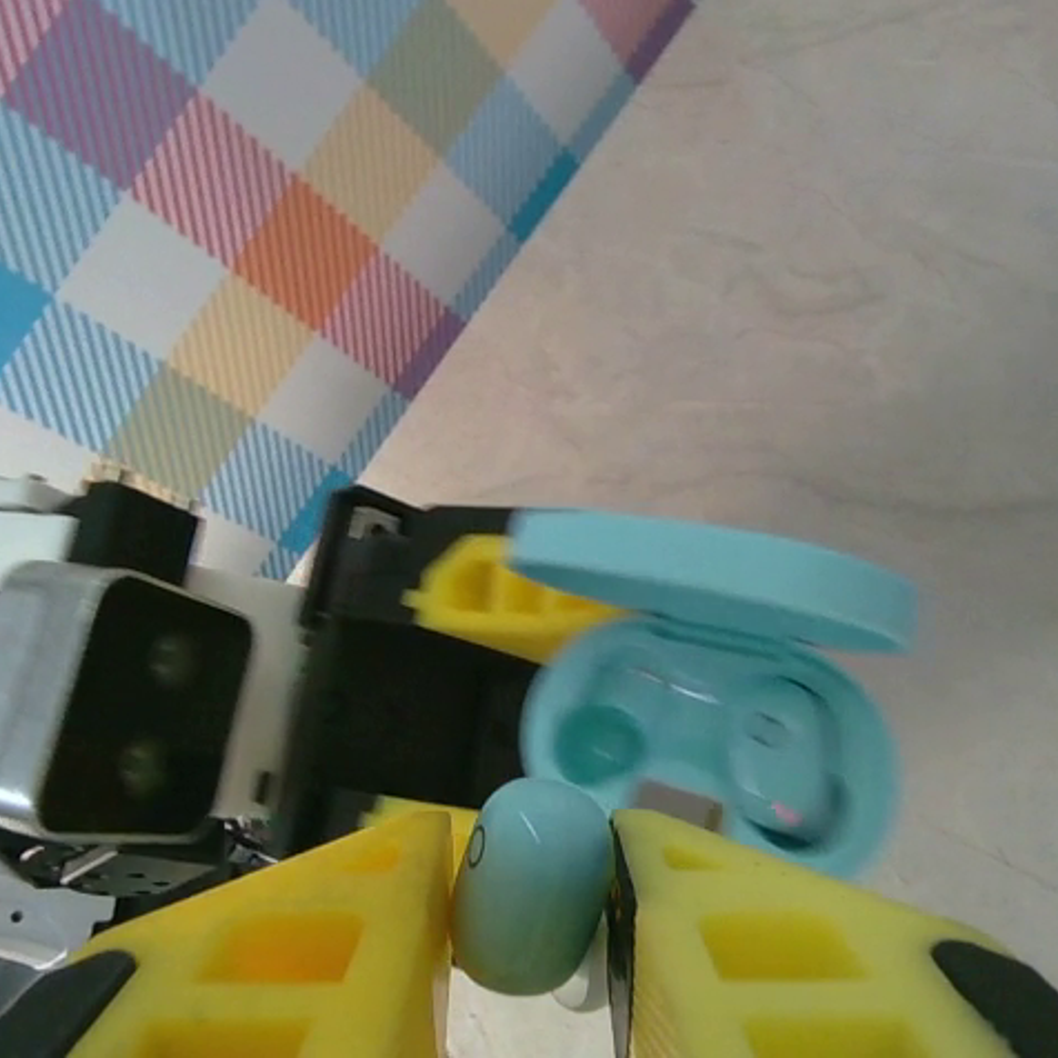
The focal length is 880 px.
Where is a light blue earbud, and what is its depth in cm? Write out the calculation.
Pixel: (534, 879)
Endpoints: (505, 993), (557, 784)
Size in the image = √((557 − 505)² + (993 − 784)²) = 215 px
Physical size ≈ 2.0 cm
Distance = focal length × physical size ÷ size in the image = 880 × 2.0 ÷ 215 = 8.2 cm
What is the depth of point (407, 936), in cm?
6.6
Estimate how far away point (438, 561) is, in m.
0.173
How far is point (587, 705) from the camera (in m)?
0.145
